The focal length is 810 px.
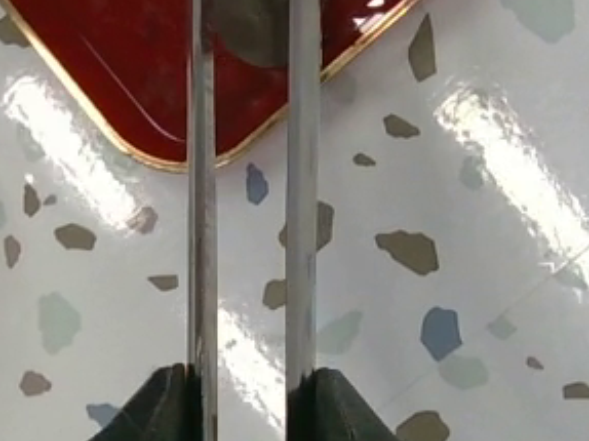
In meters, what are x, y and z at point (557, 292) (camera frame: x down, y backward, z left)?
(0.021, -0.231, -0.074)

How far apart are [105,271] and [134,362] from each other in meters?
0.03

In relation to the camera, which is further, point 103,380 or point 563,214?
point 103,380

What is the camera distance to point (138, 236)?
0.824 feet

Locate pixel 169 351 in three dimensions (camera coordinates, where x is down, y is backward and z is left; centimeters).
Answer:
(4.2, -25.1, 4.0)

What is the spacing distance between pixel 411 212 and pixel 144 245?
3.24 inches

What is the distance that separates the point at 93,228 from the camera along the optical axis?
0.25 metres

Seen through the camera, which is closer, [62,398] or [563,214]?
[563,214]

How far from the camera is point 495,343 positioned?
23.5cm

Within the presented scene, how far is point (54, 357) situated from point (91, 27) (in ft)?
0.34

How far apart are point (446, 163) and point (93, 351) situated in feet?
0.41

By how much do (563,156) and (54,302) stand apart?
16.1 centimetres

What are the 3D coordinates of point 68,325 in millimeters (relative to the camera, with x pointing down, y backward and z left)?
(34, -256, 73)

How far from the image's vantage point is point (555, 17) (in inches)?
9.01

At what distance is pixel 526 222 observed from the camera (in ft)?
0.76

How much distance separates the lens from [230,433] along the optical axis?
0.25 m

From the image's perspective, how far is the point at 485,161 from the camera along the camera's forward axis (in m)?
0.23

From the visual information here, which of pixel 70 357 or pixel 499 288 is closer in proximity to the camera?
pixel 499 288

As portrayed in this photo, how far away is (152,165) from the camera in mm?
228

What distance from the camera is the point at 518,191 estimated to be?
9.15 inches

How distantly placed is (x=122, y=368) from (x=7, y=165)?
7.5 centimetres
